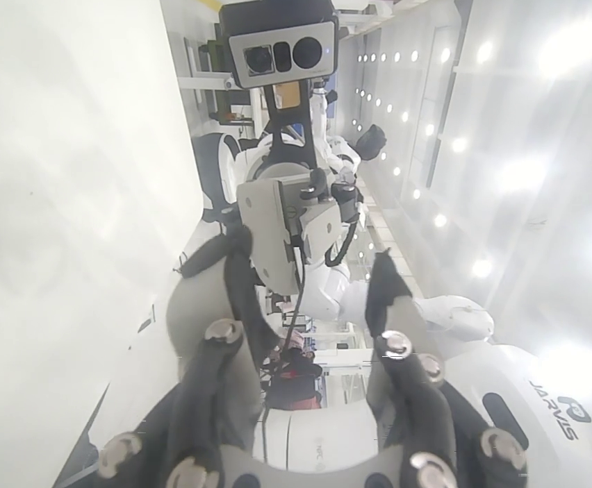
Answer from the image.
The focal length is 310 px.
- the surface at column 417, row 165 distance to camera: 256.5 inches
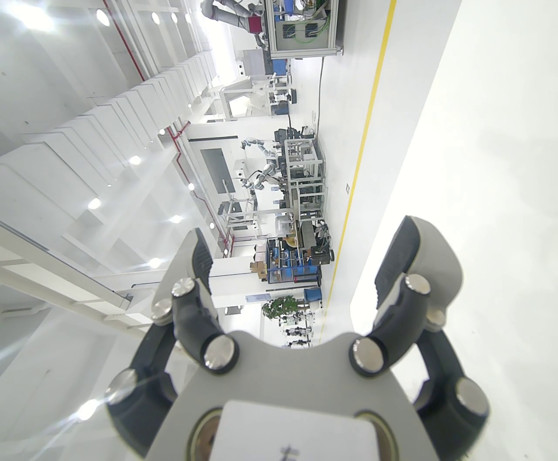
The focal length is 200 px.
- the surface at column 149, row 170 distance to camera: 186.1 inches
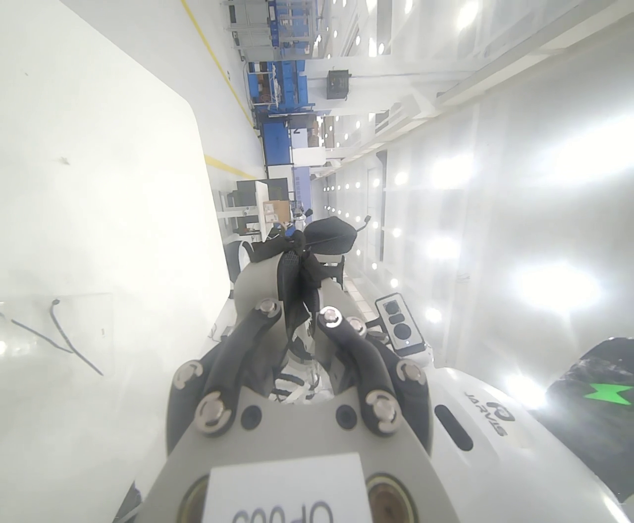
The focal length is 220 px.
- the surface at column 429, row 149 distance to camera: 196.3 inches
